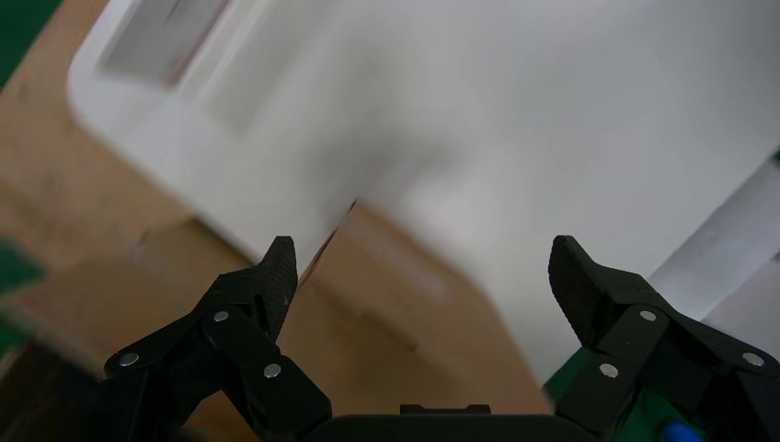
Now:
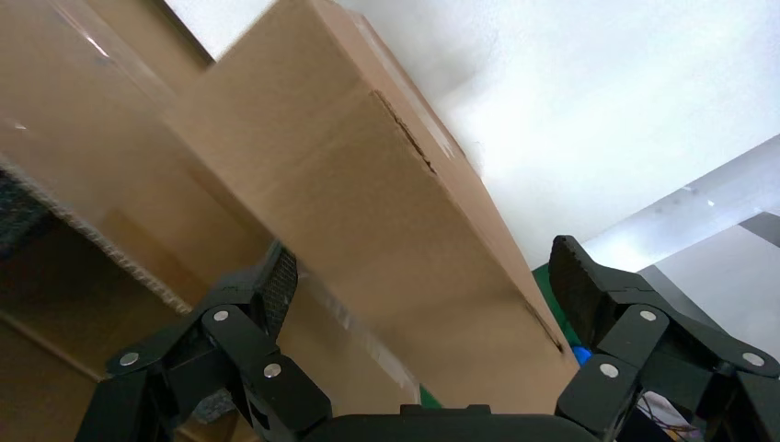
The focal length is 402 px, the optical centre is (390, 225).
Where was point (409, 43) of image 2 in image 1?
[399, 207]
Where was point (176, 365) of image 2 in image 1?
on the gripper
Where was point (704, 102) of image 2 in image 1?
[647, 188]
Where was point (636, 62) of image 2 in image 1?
[578, 174]
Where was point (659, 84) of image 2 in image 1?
[603, 184]
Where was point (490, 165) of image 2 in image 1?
[489, 278]
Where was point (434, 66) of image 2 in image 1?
[422, 218]
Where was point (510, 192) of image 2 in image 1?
[514, 295]
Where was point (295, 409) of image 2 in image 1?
on the gripper
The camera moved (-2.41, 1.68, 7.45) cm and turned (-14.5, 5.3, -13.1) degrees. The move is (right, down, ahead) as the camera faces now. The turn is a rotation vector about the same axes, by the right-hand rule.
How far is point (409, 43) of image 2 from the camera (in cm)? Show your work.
In image 1: (399, 207)
Lens distortion: small
Without the rotation = (399, 207) rotated by (14.5, -5.3, 13.1) degrees = (378, 101)
Disparity in y = 101 - 43 = 58 px
Pixels from centre = 101 - 225 = -124 px
Depth = (focal length · move down - pixels from centre · move ahead) / disparity = (402 · 1.68 - (-124) · 7.45) / 58 = (675.36 - (-923.8)) / 58 = 1599.16 / 58 = 27.6 cm
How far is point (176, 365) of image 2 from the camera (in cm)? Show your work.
In image 1: it moves with the camera, so can't triangulate
Estimated depth ≈ 9.6 cm
